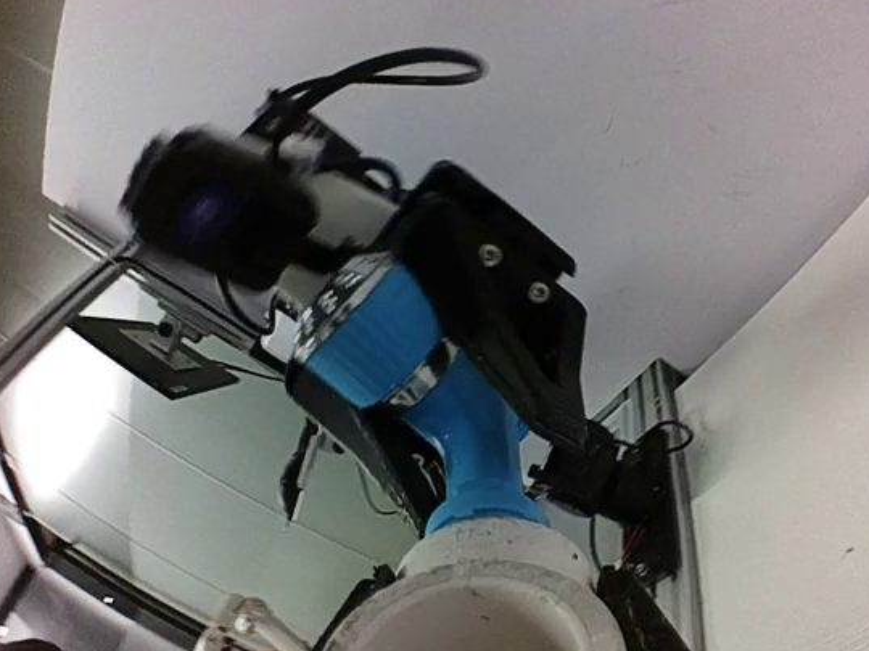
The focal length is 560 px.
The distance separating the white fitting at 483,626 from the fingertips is 1.1 centimeters.
